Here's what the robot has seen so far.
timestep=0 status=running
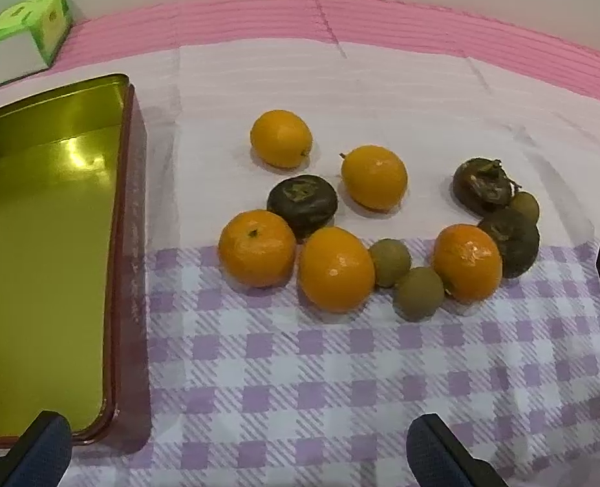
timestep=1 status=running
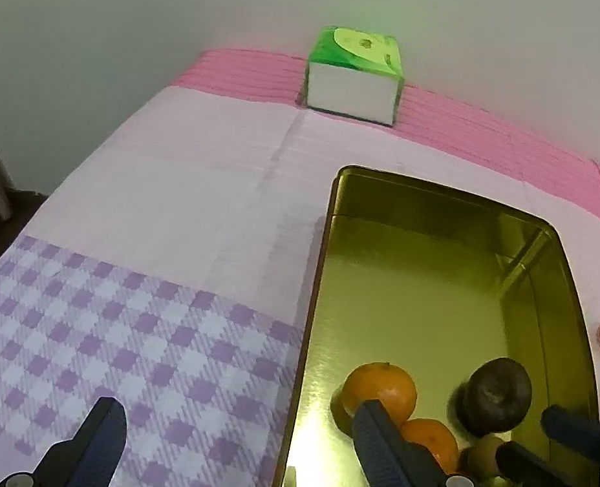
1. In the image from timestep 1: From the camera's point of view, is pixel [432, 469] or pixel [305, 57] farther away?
Pixel [305, 57]
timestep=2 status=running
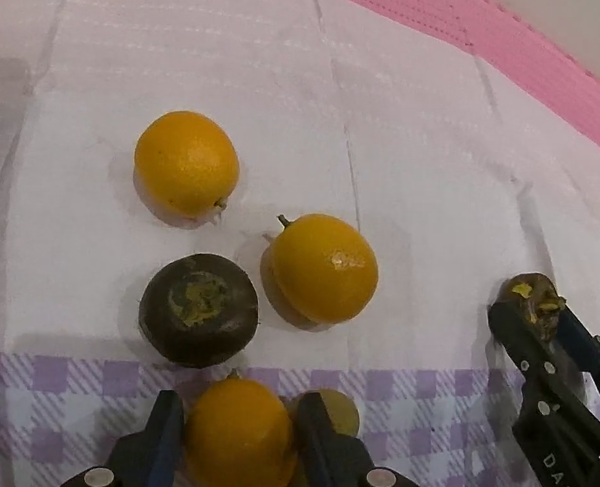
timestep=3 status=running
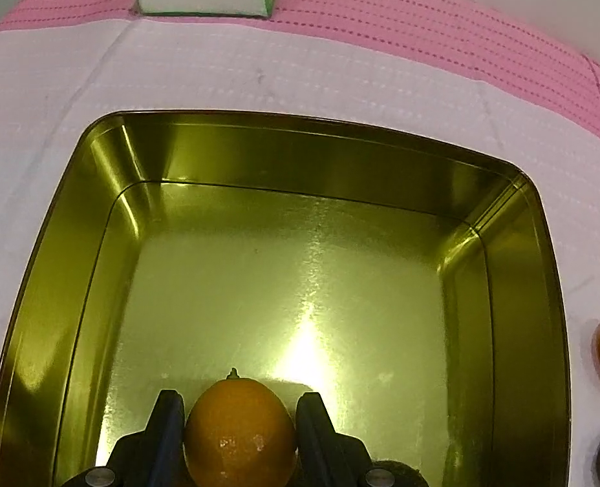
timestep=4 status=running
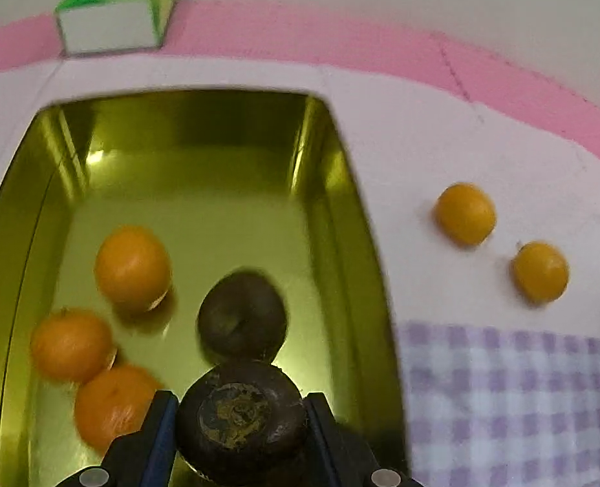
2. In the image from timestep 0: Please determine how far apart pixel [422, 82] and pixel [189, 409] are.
324 mm
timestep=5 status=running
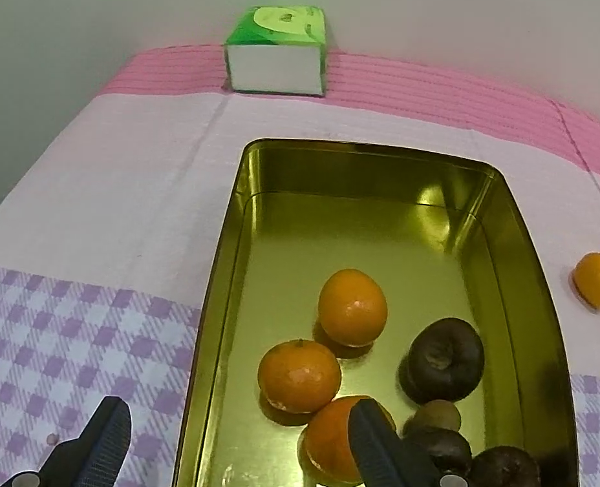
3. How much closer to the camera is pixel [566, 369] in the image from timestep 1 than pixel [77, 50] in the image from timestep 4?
101 mm
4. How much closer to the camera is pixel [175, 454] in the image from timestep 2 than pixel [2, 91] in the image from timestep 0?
233 mm
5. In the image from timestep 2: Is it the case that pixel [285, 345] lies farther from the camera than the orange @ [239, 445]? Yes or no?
Yes
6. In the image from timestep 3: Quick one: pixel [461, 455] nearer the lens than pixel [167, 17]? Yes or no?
Yes
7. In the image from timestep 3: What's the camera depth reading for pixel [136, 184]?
165 mm
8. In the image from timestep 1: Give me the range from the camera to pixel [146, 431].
179 mm
